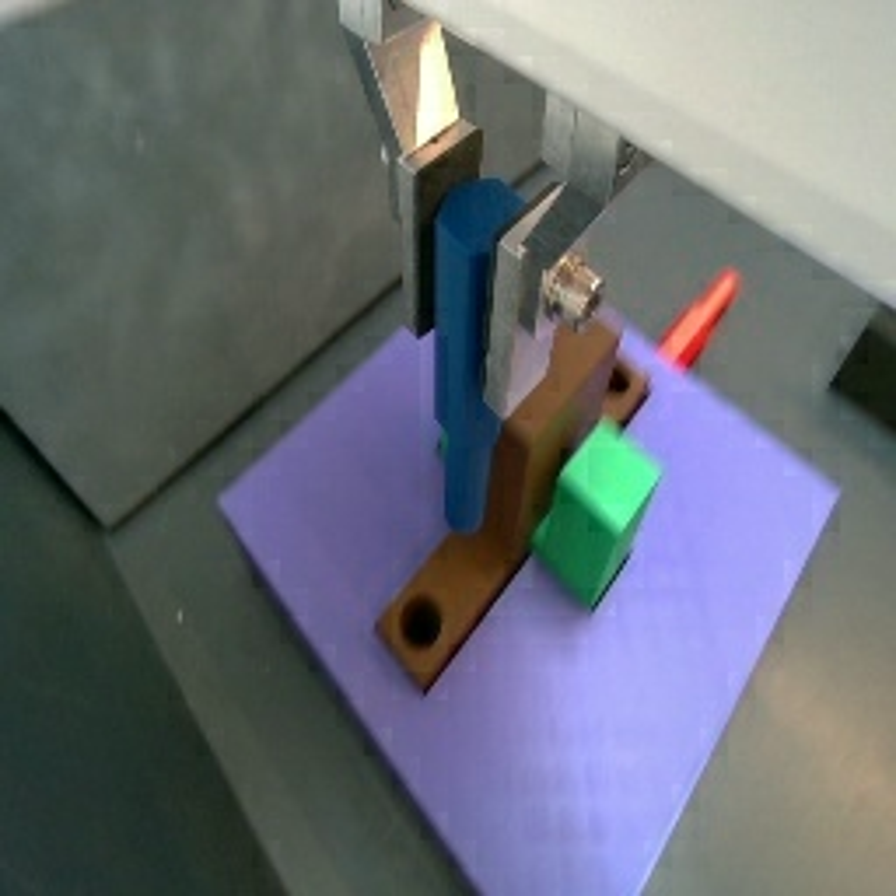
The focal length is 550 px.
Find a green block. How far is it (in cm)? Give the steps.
Position in the image: (593, 519)
Opposite edges: (555, 494), (635, 528)
Size in pixels = sqrt((635 - 555)**2 + (528 - 494)**2) = 87 px
Real size ~ 3.3 cm
Depth = focal length * real size / size in pixels = 550 * 3.3 / 87 = 20.9 cm
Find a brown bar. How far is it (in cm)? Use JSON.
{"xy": [530, 474], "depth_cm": 21.6}
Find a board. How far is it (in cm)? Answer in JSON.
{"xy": [316, 526], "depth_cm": 27.7}
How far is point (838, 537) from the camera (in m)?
0.331
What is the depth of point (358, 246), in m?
0.411
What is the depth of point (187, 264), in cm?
35.0
